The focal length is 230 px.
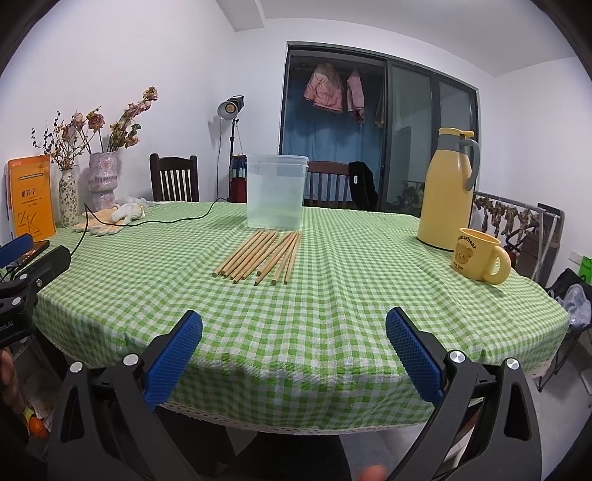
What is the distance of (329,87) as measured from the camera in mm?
2389

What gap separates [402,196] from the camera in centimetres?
229.3

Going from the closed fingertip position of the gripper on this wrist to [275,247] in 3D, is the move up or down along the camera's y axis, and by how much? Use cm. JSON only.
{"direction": "up", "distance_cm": 3.2}

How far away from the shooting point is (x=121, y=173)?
0.82 meters

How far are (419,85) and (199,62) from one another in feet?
7.39

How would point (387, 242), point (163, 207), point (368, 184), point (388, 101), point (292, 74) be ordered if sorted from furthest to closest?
point (292, 74)
point (388, 101)
point (368, 184)
point (163, 207)
point (387, 242)

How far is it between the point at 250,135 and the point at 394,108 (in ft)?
5.11

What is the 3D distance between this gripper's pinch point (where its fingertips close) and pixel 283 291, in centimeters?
14.8

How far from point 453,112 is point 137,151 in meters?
3.04

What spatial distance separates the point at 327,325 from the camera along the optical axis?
0.22 m

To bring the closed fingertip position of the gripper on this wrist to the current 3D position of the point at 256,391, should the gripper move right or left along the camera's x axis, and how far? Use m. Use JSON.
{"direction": "left", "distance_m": 0.031}

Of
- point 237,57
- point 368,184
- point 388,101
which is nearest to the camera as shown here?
point 368,184

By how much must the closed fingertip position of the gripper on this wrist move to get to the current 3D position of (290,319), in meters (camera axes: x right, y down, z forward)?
(-0.005, 0.038, 0.089)

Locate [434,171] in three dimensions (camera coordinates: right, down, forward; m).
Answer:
(0.356, -0.185, 0.477)

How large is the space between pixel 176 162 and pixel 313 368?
1240 mm

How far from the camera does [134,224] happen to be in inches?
20.78

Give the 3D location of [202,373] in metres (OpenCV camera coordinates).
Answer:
(-0.074, 0.103, 0.152)

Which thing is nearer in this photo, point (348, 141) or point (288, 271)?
point (288, 271)

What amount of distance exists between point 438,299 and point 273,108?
220.3cm

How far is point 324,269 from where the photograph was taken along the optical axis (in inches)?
13.13

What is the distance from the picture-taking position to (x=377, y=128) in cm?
293.0

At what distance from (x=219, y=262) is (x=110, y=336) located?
208 mm

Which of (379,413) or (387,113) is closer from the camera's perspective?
(379,413)

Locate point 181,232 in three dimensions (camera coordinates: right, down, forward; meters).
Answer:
(-0.257, -0.027, 0.476)

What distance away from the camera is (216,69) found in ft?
5.08

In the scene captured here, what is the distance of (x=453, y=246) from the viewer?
467 mm

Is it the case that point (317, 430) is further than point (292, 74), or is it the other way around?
point (292, 74)
